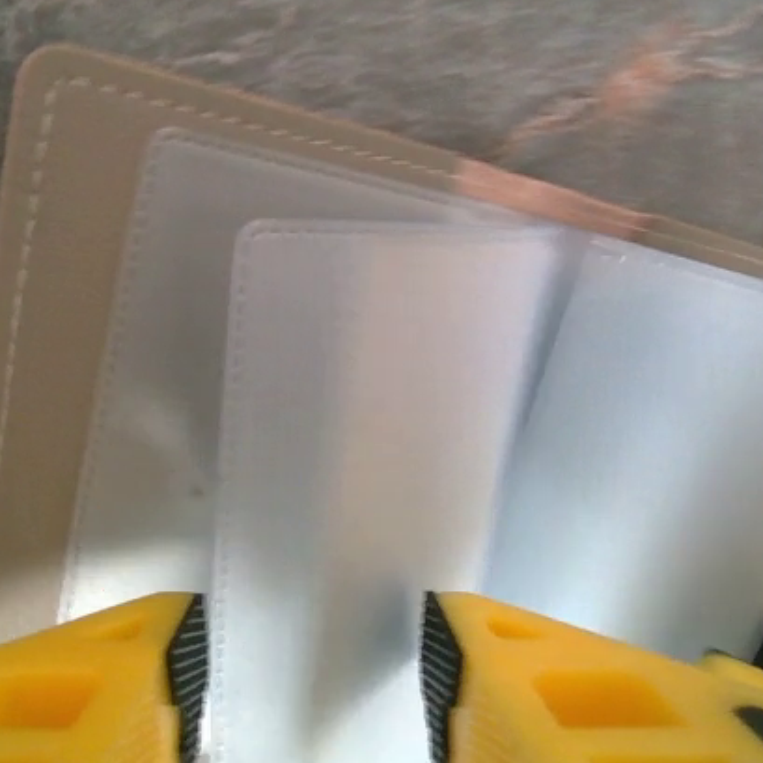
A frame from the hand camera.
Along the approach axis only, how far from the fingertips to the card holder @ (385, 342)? About 2.9 centimetres, forward only.
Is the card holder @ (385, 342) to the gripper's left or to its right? Pretty sure it's right.
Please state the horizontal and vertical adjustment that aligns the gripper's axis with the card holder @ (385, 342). Go 1.0 centimetres to the right and 2.7 centimetres up.
